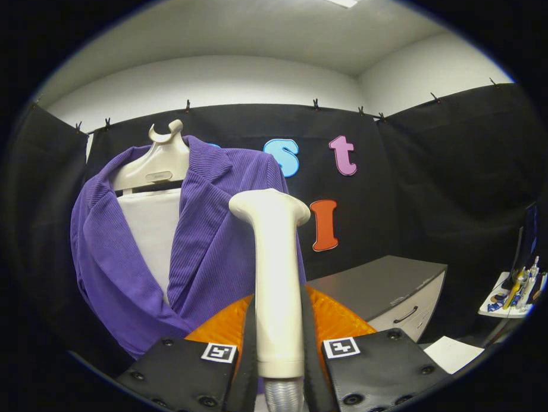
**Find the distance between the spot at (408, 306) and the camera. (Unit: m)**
0.370

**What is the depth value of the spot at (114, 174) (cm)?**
26.9

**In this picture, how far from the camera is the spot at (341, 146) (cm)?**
110.7

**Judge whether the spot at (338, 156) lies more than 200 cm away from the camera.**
no

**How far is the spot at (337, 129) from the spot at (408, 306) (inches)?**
45.8

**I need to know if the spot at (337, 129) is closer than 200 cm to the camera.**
yes

